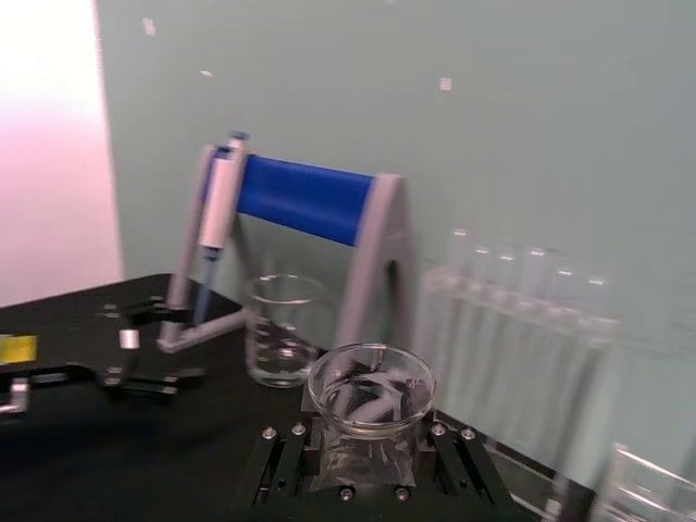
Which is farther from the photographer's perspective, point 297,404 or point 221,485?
point 297,404

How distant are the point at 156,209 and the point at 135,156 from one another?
0.406 feet

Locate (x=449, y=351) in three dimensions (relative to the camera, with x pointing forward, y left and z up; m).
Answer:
(0.471, -0.115, -0.100)

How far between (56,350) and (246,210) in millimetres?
237

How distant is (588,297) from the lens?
12.85 inches

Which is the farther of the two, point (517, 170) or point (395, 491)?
point (517, 170)

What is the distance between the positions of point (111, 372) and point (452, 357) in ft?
1.088

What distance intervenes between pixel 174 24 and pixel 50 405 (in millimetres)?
603

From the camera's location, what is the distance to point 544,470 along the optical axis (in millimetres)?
421

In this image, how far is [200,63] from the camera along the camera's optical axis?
0.679 m

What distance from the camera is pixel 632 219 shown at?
34.1cm

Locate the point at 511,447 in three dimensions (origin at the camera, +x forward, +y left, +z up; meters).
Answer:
(0.450, -0.176, -0.197)

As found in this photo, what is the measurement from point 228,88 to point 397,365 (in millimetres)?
603

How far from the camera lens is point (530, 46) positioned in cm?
36.5

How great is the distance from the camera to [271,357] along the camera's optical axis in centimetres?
50.8

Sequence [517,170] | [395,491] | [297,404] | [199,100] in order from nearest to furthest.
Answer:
[395,491] < [517,170] < [297,404] < [199,100]

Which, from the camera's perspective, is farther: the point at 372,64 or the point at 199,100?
the point at 199,100

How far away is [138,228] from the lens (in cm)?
95.2

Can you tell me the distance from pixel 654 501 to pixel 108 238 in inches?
42.89

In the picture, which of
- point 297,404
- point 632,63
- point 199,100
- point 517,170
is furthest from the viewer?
point 199,100

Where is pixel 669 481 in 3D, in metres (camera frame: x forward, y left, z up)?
(0.350, -0.266, -0.181)

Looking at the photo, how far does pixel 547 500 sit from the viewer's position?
1.253ft

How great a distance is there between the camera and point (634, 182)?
0.335 m
